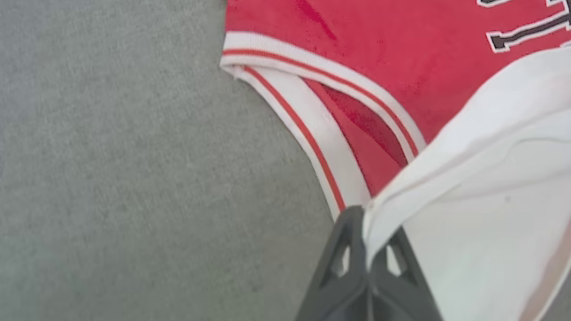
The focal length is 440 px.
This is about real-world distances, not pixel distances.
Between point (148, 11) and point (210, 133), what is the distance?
0.10 m

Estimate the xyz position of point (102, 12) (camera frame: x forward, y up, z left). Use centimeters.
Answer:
(31.4, 9.9, 12.1)

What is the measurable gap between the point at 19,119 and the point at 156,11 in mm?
106

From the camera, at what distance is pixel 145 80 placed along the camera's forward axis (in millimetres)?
286

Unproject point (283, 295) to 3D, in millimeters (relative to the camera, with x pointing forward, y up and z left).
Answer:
(230, -70, 1)

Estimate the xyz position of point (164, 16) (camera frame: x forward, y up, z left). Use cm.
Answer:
(30.1, 9.5, 7.8)

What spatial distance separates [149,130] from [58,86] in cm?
7.3

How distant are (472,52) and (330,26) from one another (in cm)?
8.7

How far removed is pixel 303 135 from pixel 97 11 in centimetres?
17.3

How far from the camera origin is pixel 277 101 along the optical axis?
0.26m

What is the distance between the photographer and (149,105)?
0.914ft

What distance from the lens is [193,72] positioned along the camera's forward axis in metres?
0.28

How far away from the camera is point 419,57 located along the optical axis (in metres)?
0.24

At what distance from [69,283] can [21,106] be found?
119 millimetres

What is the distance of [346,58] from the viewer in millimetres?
254

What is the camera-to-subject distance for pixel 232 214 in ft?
0.81

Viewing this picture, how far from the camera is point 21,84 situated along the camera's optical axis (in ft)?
1.01

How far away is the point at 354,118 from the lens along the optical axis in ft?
0.80
